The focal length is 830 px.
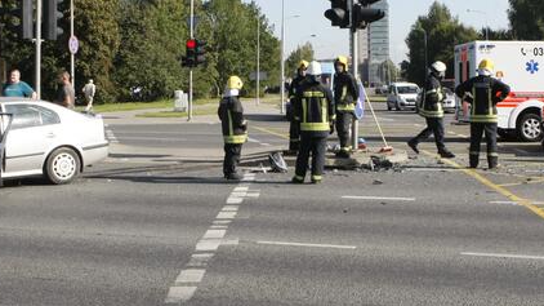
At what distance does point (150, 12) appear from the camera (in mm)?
72333

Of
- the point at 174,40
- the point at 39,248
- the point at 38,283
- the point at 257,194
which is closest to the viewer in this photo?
the point at 38,283

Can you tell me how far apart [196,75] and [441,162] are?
55.5 m

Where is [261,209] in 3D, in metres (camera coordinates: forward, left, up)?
(10.63, 0.14, -0.72)

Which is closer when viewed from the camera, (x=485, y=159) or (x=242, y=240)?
(x=242, y=240)

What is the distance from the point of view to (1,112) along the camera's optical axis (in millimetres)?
12355

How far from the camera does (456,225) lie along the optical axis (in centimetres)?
949

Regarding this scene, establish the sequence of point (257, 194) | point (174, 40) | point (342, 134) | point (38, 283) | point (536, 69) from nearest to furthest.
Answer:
point (38, 283), point (257, 194), point (342, 134), point (536, 69), point (174, 40)

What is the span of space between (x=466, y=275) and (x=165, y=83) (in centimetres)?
5648

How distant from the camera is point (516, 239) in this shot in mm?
8611

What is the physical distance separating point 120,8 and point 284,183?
49.1 m

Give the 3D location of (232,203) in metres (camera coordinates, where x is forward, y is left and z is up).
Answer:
(11.21, 0.53, -0.67)

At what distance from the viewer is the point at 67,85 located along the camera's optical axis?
18689 millimetres

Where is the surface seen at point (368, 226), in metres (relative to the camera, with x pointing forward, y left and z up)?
(9.38, -1.07, -0.82)

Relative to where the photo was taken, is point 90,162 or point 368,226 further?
point 90,162

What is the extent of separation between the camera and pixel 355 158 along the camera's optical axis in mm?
15337

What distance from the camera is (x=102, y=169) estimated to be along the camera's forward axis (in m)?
15.4

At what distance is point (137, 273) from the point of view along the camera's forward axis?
7131 millimetres

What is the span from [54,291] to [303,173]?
6984mm

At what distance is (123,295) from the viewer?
21.0 feet

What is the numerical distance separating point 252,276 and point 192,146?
1363cm

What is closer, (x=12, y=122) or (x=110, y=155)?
(x=12, y=122)

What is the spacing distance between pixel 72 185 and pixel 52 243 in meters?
4.78
